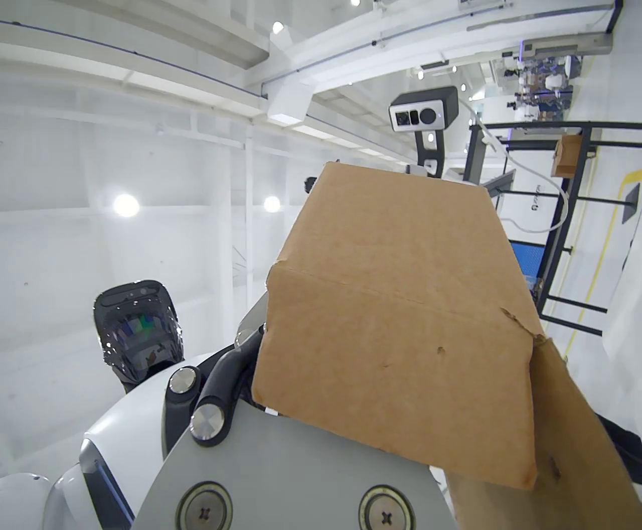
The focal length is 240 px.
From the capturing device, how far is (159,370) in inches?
19.05

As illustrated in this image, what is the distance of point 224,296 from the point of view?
4.007 metres

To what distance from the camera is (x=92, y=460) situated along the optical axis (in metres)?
0.269

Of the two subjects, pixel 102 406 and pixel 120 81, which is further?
pixel 102 406

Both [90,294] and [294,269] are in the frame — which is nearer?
[294,269]

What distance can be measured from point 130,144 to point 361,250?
3.789 m

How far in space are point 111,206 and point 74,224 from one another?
16.79 inches

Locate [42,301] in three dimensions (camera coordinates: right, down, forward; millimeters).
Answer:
(-3016, 488, 2695)

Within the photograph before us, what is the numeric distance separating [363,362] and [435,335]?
20 mm

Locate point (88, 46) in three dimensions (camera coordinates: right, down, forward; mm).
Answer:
(-2009, -2014, 2067)

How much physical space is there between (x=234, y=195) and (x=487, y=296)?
4116mm

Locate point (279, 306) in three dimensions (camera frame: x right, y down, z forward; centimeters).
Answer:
(-0.7, 1.3, 6.8)

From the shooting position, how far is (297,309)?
0.219 ft

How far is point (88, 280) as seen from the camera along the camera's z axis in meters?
2.945

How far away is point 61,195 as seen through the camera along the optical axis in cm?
258.0

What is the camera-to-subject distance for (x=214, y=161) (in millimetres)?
3555

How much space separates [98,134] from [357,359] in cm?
379.5

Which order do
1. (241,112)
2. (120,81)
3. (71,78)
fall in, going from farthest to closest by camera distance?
1. (241,112)
2. (120,81)
3. (71,78)

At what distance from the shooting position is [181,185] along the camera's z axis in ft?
11.048

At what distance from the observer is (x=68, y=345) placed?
295.2cm

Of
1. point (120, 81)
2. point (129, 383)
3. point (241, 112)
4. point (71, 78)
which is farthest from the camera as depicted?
point (241, 112)

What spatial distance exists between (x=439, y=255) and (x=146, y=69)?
352.1 cm

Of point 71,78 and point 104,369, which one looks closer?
point 71,78
